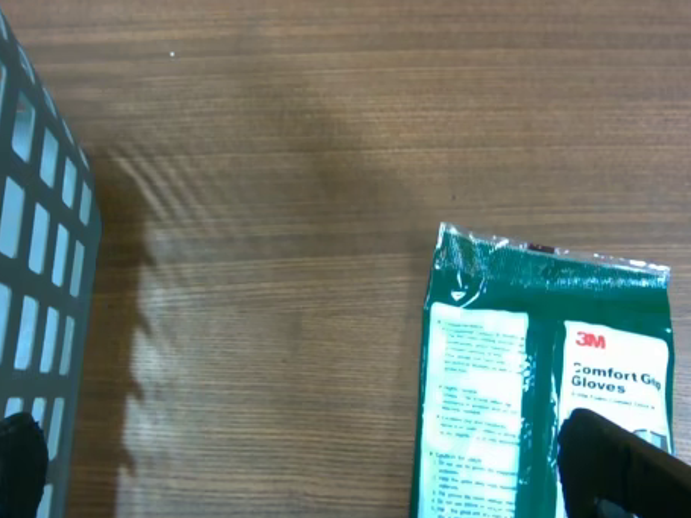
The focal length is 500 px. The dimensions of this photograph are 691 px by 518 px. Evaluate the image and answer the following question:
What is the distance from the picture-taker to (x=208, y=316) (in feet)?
0.899

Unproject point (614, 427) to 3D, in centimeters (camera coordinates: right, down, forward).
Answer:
(4.4, 2.8, 8.4)

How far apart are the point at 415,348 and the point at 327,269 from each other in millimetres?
67

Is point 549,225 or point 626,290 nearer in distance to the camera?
point 626,290

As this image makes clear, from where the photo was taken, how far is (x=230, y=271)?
0.926 feet

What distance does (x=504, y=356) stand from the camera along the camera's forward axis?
26.6 cm

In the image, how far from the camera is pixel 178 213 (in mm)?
290

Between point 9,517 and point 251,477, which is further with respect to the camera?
point 251,477

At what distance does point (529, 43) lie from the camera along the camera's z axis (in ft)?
1.122

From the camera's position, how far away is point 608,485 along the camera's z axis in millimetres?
79

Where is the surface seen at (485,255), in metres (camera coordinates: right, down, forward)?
(0.078, -0.002, 0.287)

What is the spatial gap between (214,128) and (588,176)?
234 millimetres

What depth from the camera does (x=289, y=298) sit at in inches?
11.04

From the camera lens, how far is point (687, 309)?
0.297 metres

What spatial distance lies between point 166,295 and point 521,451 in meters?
0.207

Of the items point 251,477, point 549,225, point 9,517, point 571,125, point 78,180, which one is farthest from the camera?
point 571,125

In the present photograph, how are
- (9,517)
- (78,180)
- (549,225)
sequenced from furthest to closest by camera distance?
1. (549,225)
2. (78,180)
3. (9,517)

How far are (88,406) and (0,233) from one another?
0.134 meters

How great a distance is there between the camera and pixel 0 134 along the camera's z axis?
0.506 feet

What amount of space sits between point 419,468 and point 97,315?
19.3cm

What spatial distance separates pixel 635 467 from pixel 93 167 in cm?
30.8

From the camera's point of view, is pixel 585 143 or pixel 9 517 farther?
pixel 585 143

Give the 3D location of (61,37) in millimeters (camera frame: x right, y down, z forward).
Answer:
(-193, -151, 319)
